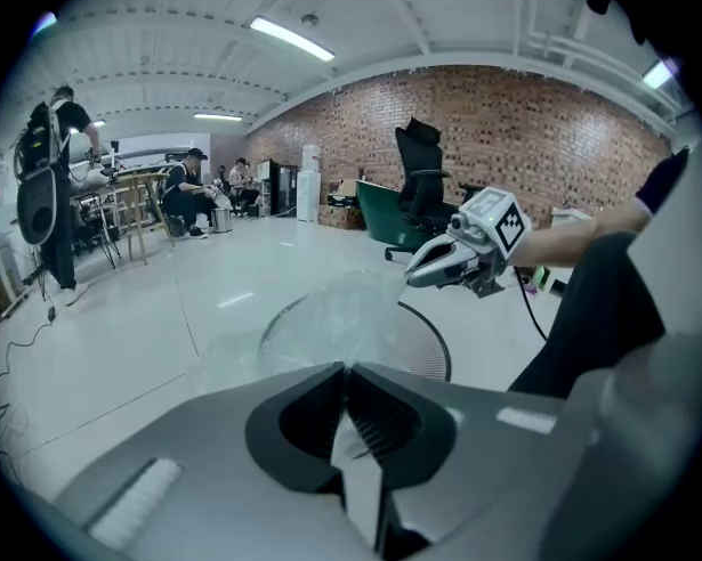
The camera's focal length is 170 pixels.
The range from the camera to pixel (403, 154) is 1.0 meters.
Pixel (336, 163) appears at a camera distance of 2.5 meters.
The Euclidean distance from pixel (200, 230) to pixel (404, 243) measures 2.3 meters.
